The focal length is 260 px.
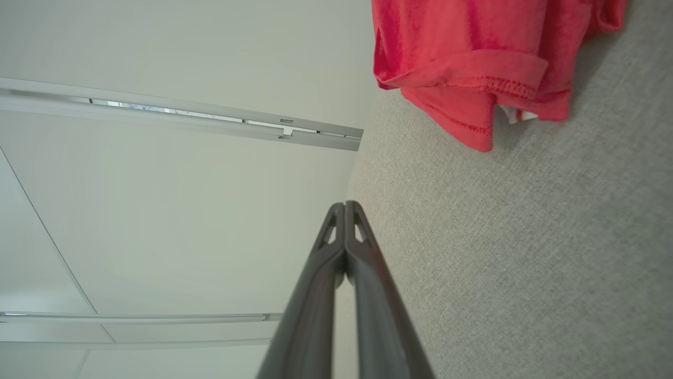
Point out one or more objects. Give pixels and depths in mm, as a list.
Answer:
- garment [473,58]: 116 mm

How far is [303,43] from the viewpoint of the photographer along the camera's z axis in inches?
24.87

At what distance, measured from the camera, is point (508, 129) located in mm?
160

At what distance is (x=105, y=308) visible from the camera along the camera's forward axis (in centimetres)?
107.4

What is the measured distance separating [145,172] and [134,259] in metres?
0.428

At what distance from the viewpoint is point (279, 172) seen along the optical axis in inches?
32.77

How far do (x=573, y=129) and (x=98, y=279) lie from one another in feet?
4.599

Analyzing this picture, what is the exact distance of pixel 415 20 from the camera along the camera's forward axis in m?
0.162

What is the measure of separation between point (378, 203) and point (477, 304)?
0.172m

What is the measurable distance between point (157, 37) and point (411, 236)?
2.289 feet

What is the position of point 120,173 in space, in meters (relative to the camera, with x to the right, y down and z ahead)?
(-0.636, -0.046, 0.753)

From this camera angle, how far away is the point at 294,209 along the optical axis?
0.929m

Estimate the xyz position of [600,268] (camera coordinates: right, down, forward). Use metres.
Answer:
(0.119, 0.036, 0.113)

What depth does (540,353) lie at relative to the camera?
135 millimetres

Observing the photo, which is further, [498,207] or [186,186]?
[186,186]

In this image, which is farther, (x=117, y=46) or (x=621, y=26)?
(x=117, y=46)

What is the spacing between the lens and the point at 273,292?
1.215 m

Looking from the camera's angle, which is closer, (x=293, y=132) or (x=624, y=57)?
(x=624, y=57)
